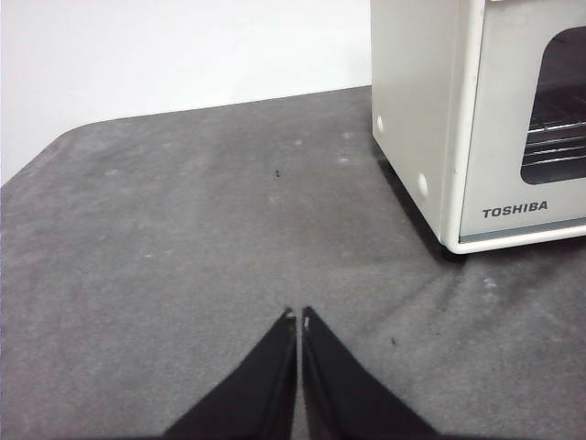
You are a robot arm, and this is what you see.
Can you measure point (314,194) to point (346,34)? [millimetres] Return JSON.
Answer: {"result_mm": 362}
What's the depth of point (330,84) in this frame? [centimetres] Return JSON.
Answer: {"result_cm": 70.1}
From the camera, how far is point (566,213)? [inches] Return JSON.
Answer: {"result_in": 10.6}
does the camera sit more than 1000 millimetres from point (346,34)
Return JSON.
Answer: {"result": false}
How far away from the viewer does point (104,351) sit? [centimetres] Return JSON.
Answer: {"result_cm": 27.9}
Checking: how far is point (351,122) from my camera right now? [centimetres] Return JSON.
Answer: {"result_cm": 57.3}
